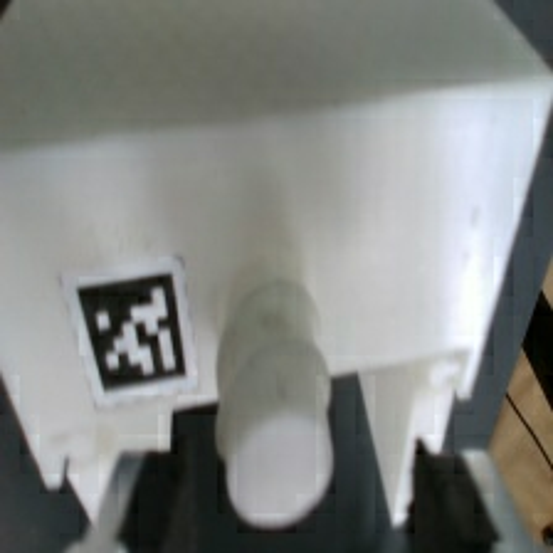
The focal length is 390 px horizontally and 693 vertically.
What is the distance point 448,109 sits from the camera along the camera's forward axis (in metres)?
0.083

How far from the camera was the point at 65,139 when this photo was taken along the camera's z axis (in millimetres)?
74

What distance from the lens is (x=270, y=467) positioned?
0.078m

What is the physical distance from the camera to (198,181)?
0.080m

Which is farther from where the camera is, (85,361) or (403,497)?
(403,497)

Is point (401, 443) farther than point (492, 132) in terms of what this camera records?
Yes

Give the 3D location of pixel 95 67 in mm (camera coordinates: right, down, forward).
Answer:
(-40, -25, 85)

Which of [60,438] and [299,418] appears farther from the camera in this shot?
[60,438]

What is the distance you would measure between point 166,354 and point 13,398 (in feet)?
0.119

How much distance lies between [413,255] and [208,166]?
2.00 inches

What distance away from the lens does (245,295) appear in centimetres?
9.2

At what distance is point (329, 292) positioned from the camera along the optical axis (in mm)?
96

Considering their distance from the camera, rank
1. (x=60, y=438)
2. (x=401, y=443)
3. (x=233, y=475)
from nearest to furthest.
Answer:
(x=233, y=475) → (x=60, y=438) → (x=401, y=443)

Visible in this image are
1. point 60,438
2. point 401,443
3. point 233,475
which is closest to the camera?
point 233,475

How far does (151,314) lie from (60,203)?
2.3 cm

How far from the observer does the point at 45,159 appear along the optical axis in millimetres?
74

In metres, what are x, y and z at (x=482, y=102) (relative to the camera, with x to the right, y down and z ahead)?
(0.043, -0.020, 0.084)

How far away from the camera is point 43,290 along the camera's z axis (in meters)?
0.084

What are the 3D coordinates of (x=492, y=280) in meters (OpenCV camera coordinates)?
(0.056, 0.001, 0.103)

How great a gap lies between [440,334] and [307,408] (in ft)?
0.163

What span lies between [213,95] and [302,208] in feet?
0.076

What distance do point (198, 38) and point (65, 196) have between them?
0.115ft

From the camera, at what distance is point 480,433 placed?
363 mm
